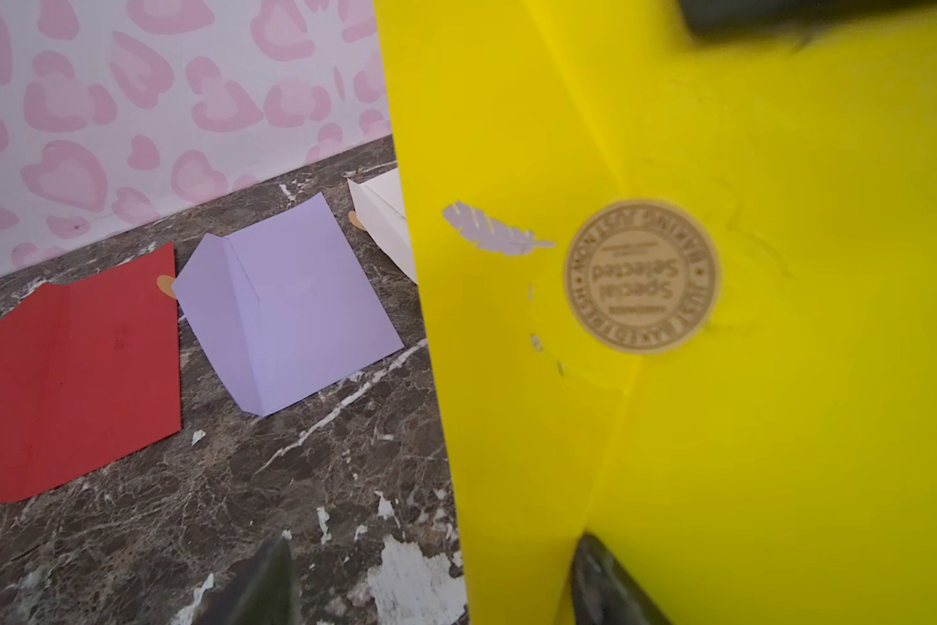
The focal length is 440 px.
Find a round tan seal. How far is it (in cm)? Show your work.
Location: (643, 264)
Edges: (642, 200), (642, 353)
Size in pixels = 353 - 200 = 153 px
Actual size ≈ 2.5 cm
Distance from the camera = focal length * actual size / size in pixels = 440 * 2.5 / 153 = 7.2 cm
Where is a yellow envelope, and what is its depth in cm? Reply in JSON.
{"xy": [813, 470], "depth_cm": 6.6}
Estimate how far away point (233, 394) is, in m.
0.30
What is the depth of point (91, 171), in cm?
46.9
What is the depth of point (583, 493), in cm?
8.3
